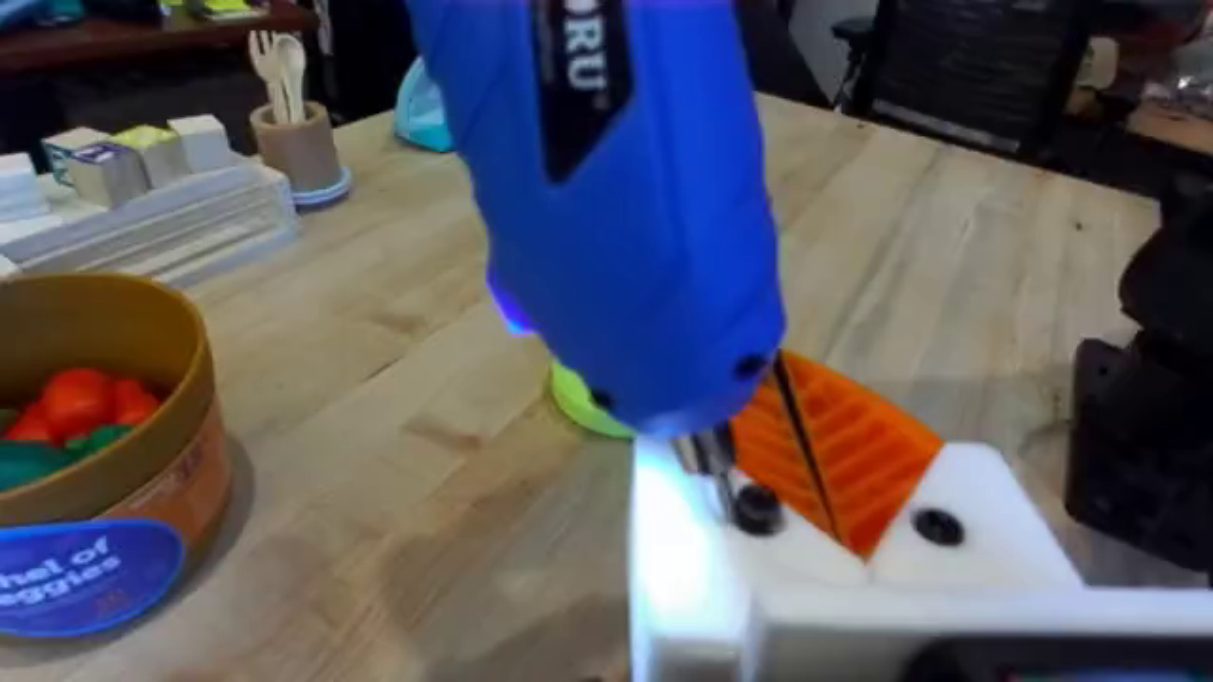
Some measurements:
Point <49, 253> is 4.0 cm above the work surface.
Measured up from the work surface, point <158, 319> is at 8.2 cm.
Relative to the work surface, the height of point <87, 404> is 6.5 cm.
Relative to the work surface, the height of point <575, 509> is 0.0 cm.
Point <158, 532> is 4.8 cm above the work surface.
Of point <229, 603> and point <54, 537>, point <54, 537> is higher.
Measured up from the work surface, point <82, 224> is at 5.0 cm.
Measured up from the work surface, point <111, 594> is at 3.0 cm.
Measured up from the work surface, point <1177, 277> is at 14.1 cm.
